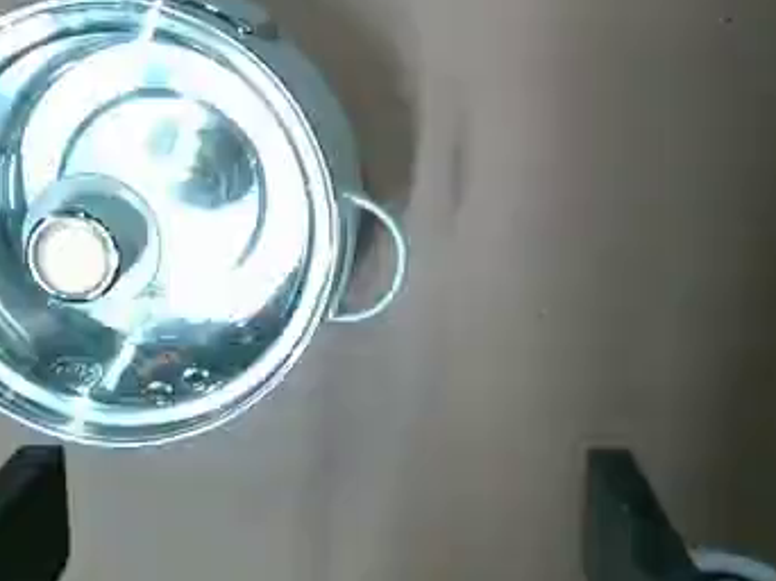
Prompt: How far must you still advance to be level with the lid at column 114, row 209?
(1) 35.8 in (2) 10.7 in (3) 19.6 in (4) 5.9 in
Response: (2) 10.7 in

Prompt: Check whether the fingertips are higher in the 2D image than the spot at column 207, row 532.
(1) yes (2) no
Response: (1) yes

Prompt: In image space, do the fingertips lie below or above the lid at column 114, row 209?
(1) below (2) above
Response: (1) below

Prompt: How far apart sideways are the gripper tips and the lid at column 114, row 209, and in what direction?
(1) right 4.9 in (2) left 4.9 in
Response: (2) left 4.9 in

